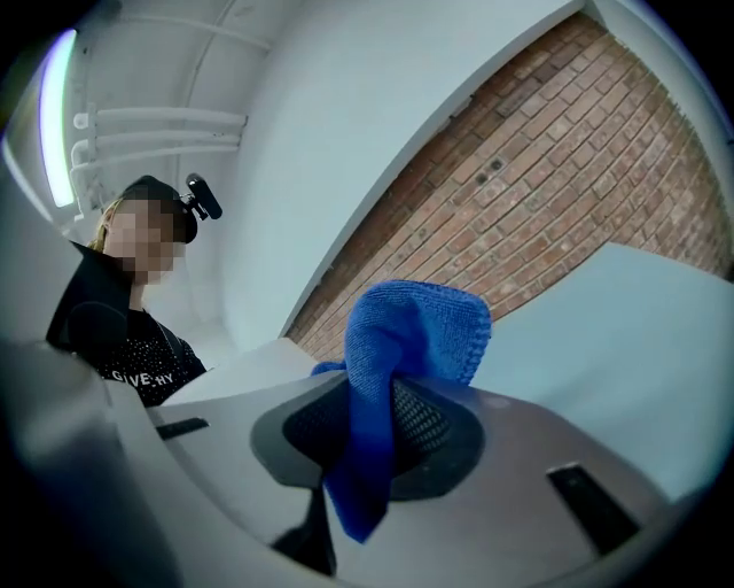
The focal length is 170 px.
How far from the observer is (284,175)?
0.794 meters

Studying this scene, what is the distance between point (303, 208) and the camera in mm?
784

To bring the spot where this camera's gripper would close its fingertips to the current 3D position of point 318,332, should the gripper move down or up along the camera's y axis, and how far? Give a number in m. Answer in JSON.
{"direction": "down", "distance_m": 0.282}

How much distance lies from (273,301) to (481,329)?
1.443 metres

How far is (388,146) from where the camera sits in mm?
485

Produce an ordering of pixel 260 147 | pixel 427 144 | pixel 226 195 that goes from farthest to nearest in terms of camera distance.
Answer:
1. pixel 226 195
2. pixel 260 147
3. pixel 427 144

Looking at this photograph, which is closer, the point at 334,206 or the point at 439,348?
the point at 439,348

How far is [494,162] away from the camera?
0.432 m

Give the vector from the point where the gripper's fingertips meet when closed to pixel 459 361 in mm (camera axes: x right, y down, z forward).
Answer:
(58, -12, -18)

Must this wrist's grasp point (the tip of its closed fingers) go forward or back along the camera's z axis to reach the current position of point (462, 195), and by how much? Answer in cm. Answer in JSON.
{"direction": "forward", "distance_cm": 42.4}

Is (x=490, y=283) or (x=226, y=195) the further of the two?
(x=226, y=195)

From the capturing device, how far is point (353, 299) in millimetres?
969

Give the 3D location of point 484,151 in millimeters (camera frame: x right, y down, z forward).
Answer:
(391, -471, 434)

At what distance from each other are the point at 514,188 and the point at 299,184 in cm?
90.6

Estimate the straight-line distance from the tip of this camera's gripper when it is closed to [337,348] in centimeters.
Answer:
119.1

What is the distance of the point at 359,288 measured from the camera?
92.2 centimetres

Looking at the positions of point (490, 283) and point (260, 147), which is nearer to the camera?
point (490, 283)

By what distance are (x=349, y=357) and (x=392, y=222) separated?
2.286 ft

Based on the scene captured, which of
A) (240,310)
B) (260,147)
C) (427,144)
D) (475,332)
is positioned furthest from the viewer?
(240,310)

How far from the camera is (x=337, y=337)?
1.163 m

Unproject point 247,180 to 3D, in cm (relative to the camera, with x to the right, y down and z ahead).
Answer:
(-92.8, -81.7, 102.5)

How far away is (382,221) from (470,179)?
38.6 cm

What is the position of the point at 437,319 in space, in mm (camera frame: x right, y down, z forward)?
(37, 17, 91)

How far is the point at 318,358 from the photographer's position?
4.705 ft

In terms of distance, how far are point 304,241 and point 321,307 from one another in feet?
1.575

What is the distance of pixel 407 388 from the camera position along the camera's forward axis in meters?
0.081

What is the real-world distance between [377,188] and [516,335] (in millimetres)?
686
